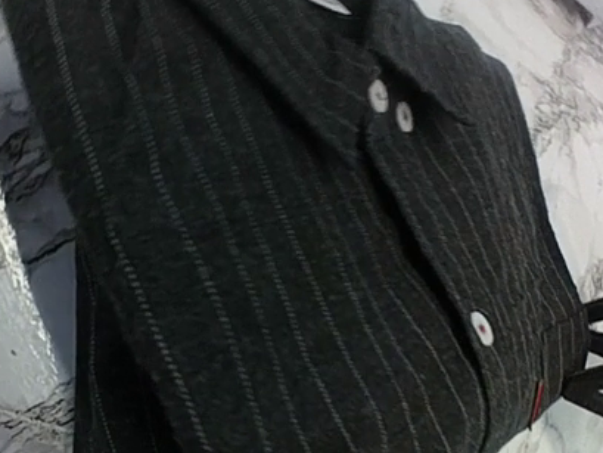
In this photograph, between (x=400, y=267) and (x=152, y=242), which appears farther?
(x=400, y=267)

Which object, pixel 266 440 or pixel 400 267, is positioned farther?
pixel 400 267

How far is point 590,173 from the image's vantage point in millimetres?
359

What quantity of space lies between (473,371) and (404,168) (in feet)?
0.219

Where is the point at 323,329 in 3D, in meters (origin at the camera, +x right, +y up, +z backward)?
(0.005, -0.022, -0.107)

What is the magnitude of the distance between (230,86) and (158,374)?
6.6 centimetres

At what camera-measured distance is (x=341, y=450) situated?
0.317ft

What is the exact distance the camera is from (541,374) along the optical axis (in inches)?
7.63

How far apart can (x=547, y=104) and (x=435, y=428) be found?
305mm

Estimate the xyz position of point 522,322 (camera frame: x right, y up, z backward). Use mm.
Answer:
(86, -36, -178)

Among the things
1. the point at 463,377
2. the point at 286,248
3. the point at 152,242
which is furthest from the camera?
the point at 463,377

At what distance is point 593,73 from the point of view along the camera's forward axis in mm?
429

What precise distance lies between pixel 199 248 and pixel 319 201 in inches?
1.53

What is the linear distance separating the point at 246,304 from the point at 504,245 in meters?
0.130

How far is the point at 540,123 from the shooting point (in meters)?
0.322

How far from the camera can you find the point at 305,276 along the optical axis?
10.9cm

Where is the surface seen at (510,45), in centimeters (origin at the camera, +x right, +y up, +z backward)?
(15.3, 13.4, -32.8)

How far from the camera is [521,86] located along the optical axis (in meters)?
0.321

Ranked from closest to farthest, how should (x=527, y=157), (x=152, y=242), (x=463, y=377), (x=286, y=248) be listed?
(x=152, y=242) < (x=286, y=248) < (x=463, y=377) < (x=527, y=157)

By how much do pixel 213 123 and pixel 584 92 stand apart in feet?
1.366

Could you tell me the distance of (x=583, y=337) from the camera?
23.9 cm

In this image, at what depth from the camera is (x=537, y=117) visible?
0.323 meters

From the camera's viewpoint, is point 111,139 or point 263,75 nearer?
point 111,139
